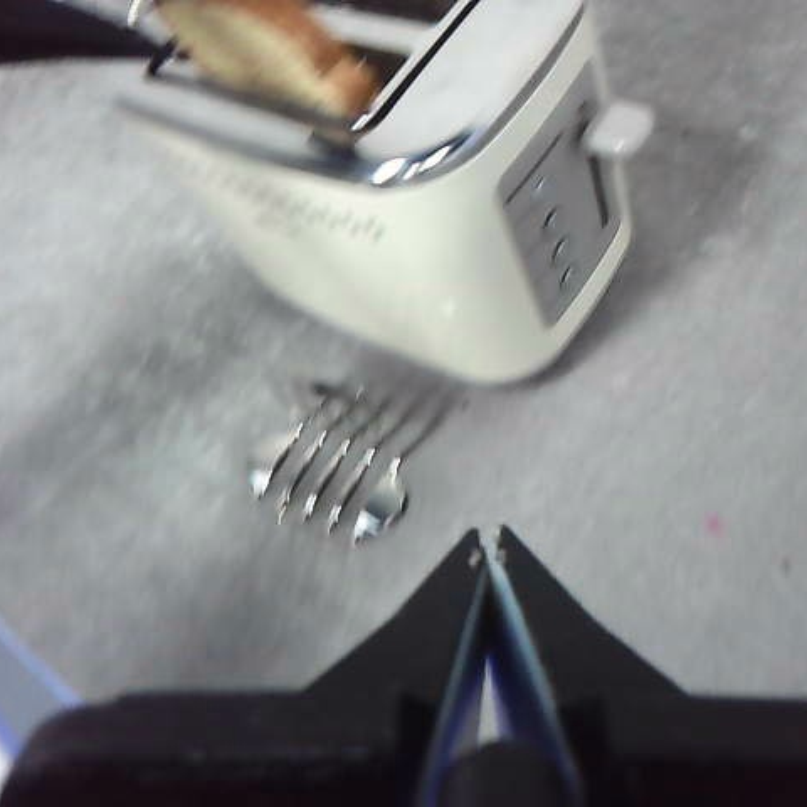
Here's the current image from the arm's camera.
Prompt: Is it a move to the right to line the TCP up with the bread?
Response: no

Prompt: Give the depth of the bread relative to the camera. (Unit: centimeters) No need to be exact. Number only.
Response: 33

